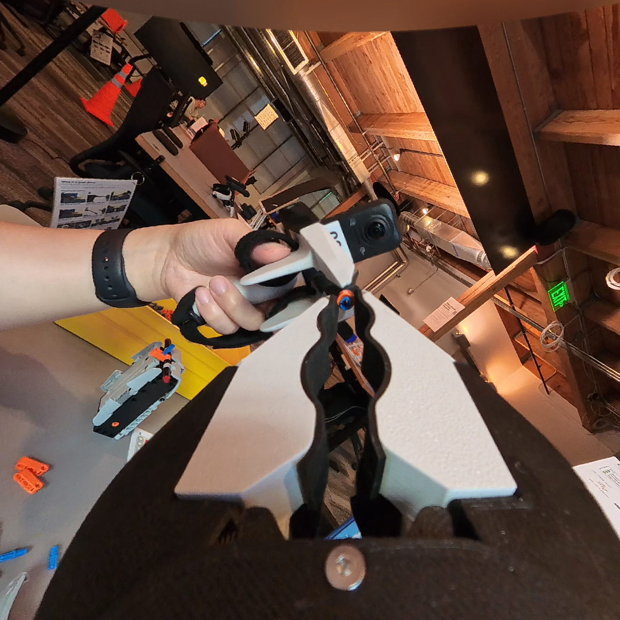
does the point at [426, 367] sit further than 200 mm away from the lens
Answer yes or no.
no
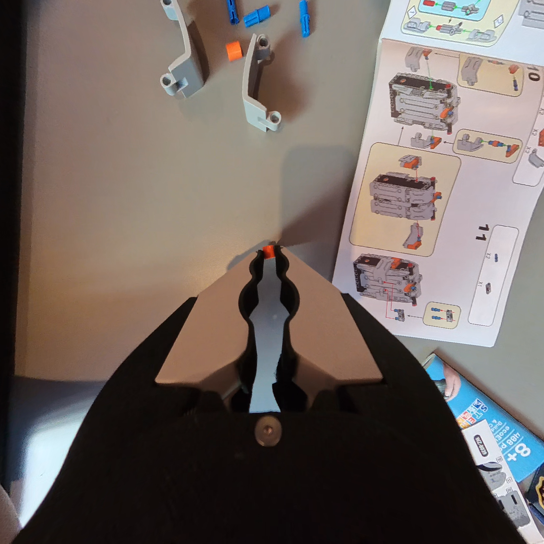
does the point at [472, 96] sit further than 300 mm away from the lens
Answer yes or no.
no
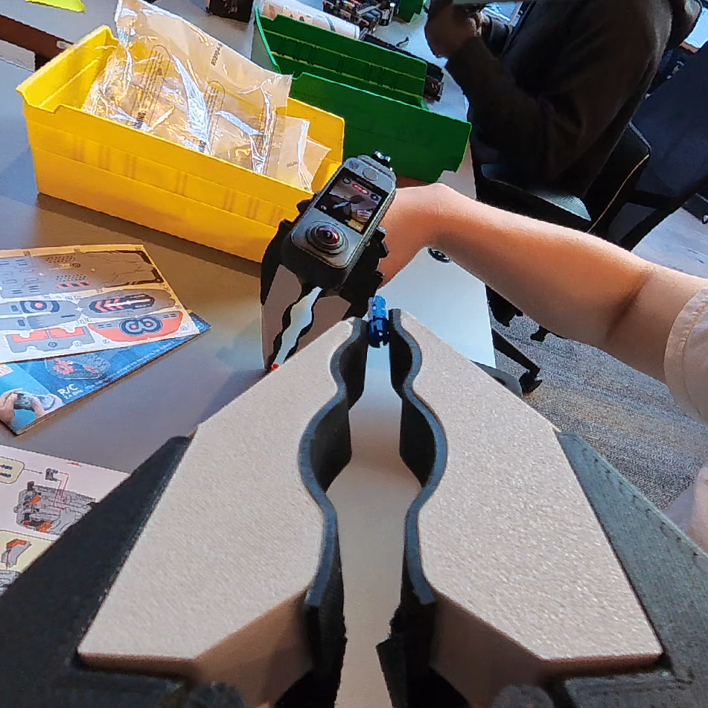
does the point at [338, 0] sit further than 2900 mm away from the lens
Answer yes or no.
no
